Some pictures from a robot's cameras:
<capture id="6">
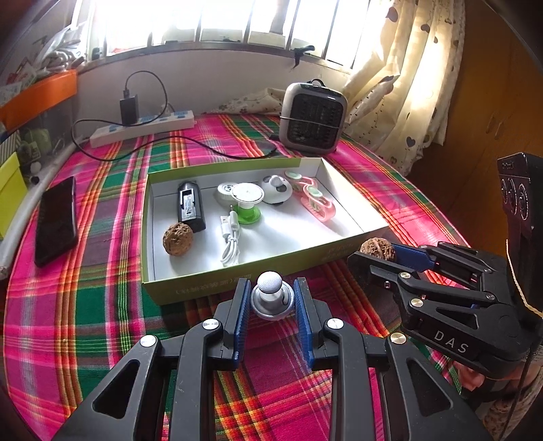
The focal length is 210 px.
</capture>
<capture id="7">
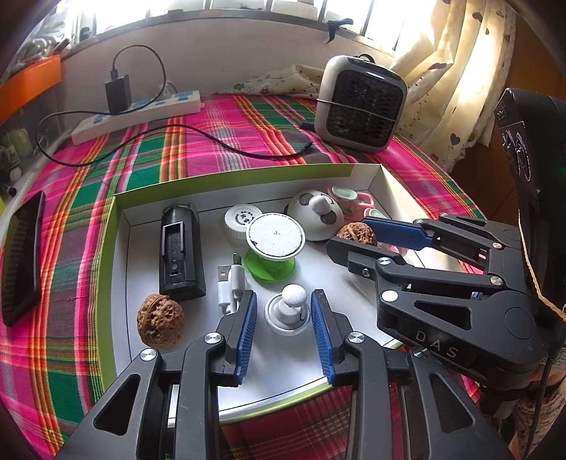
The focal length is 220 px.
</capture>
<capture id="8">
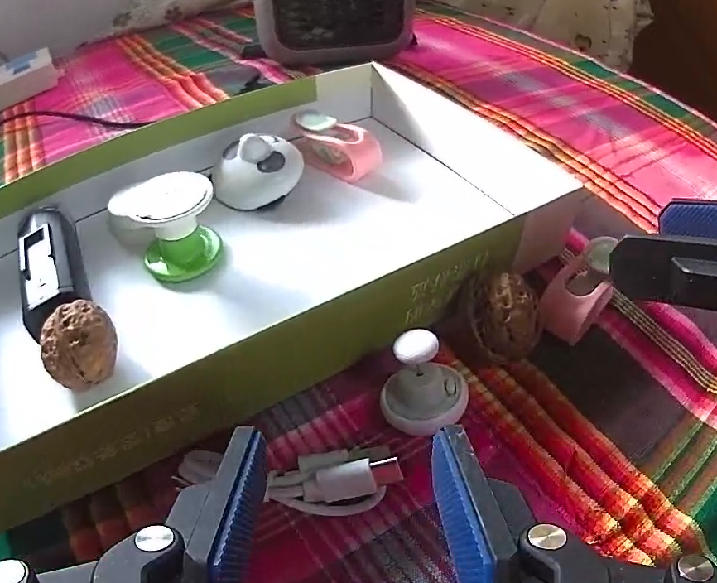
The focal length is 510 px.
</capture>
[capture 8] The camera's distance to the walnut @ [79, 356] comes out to 14.2 centimeters.
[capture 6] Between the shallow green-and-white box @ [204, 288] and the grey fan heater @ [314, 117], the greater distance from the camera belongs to the grey fan heater.
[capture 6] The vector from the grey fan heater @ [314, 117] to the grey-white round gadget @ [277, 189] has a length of 19.1 centimeters.
